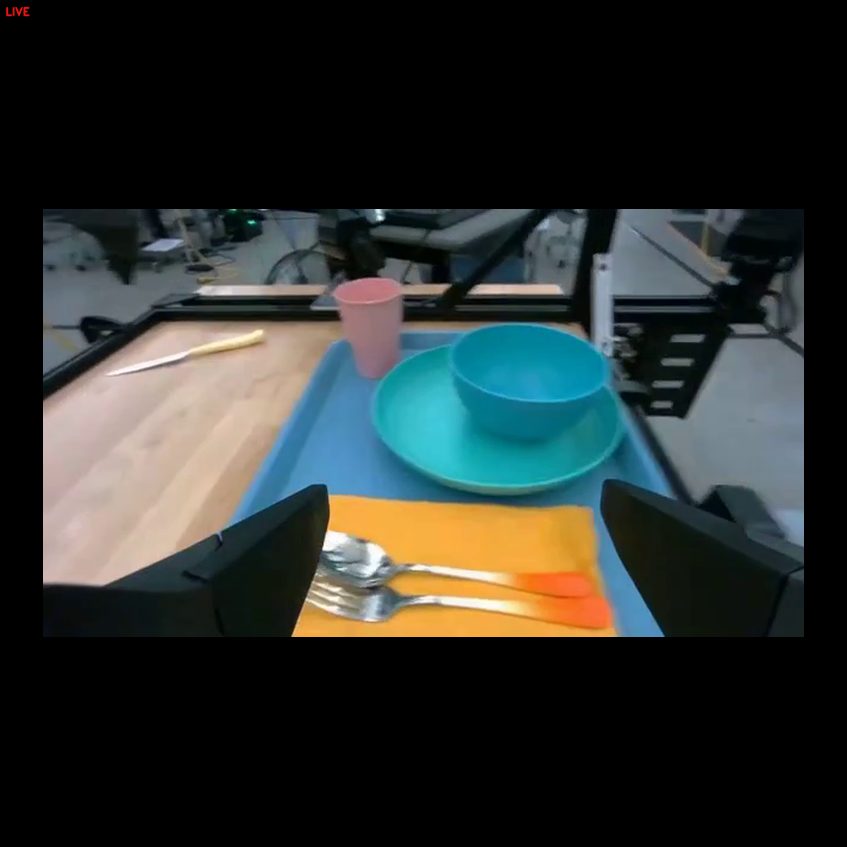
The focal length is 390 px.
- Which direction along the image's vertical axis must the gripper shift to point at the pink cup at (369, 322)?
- up
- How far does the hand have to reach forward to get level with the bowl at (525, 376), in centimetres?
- 32.9cm
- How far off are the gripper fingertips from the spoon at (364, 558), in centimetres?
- 20.0cm
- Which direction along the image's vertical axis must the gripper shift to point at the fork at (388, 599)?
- down
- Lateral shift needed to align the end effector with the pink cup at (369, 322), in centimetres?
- left: 7.8cm
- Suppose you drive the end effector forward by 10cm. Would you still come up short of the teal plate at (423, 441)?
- yes
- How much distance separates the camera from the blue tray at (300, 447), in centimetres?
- 40.6cm
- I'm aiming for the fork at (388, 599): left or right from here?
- left
